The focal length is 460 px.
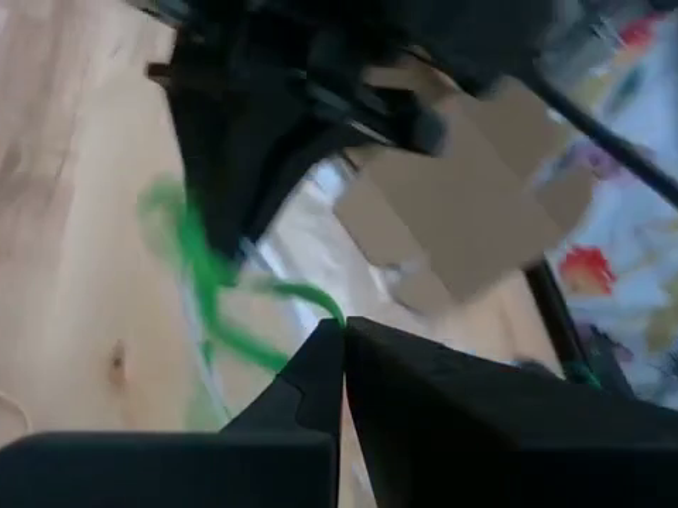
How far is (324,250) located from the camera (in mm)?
384

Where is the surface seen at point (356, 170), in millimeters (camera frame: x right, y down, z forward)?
(16, -82, 451)

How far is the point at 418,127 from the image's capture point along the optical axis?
0.645 ft

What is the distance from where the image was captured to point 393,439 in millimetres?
71

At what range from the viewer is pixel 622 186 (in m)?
1.267

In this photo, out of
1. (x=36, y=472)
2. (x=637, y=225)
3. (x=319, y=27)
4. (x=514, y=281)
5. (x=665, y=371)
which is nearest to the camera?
(x=36, y=472)

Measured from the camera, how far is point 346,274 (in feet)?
1.260

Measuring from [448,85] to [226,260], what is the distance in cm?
30.7

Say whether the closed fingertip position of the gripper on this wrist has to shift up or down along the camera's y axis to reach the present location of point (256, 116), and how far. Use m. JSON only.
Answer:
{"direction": "up", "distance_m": 0.064}

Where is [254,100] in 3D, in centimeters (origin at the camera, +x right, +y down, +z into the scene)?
(-2.7, -4.9, 14.4)

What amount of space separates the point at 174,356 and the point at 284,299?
0.307 ft

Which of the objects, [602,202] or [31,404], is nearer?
[31,404]

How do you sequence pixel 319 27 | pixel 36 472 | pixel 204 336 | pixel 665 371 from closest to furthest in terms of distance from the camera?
pixel 36 472, pixel 319 27, pixel 204 336, pixel 665 371

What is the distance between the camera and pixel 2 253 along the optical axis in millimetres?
248

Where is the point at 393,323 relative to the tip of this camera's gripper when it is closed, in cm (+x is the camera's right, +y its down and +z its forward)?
(4.3, 3.9, 27.4)

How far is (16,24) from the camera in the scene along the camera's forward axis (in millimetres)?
334

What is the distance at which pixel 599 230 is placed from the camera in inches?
51.36

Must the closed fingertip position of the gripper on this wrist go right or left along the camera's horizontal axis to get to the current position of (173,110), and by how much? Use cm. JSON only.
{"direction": "left", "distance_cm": 6.1}

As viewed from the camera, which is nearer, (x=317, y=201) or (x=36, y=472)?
(x=36, y=472)

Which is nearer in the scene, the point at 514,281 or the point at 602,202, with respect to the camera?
the point at 514,281

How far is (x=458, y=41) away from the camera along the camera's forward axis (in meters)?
0.136

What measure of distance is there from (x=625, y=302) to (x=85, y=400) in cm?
132.2

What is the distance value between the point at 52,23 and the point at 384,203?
31.8cm

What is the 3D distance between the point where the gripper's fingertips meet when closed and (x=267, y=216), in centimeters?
7.5

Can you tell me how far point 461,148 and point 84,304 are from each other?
31.3cm

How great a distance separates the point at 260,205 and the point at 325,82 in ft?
0.158

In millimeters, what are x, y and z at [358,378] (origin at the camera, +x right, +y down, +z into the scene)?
(3, 25, 90)
